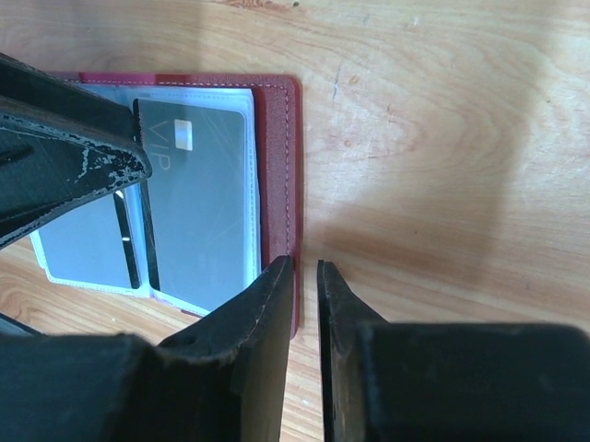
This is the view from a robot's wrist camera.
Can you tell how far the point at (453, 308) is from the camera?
~13.3 centimeters

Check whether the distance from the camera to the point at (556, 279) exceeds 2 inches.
Yes

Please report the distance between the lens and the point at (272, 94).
~13.6 centimeters

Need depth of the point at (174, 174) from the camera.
~16.0 centimeters

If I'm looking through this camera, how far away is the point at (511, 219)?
~11.6 centimeters

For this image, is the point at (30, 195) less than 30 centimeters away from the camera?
Yes

